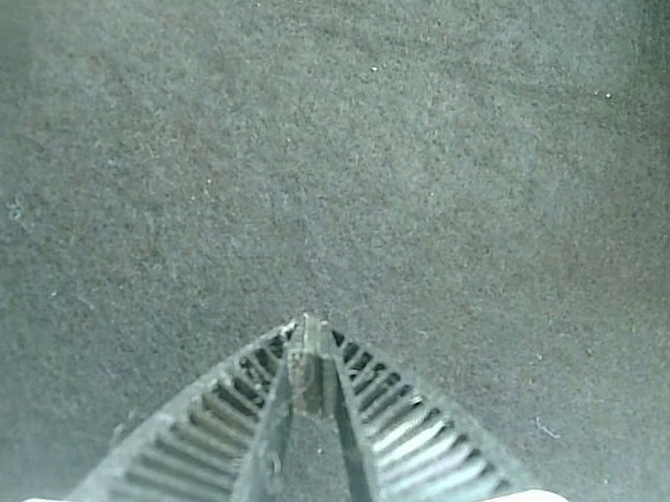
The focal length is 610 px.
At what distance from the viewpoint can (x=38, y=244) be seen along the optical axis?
0.148m

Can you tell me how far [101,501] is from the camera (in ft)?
0.270

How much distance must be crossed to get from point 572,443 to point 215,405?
10.0 cm

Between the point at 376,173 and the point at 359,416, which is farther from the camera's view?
the point at 376,173

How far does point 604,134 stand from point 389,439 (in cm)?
12.5

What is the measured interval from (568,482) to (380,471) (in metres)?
0.088

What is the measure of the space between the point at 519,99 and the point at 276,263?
0.085m

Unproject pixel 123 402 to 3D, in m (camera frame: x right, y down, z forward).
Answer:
(-0.049, 0.035, 0.144)

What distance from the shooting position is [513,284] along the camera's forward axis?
16.3 cm

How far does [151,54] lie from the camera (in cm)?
16.2

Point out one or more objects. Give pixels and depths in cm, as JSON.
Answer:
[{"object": "black table cloth", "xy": [484, 126], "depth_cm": 17.2}]

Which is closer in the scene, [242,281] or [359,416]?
[359,416]

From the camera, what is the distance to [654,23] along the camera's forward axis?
0.188 meters

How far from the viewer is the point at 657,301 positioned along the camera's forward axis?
6.61 inches

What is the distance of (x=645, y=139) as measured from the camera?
0.178 m

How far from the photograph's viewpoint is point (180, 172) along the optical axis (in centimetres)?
15.7

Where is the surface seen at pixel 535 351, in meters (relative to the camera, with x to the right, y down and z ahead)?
(0.052, 0.026, 0.160)

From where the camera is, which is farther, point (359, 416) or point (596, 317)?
point (596, 317)
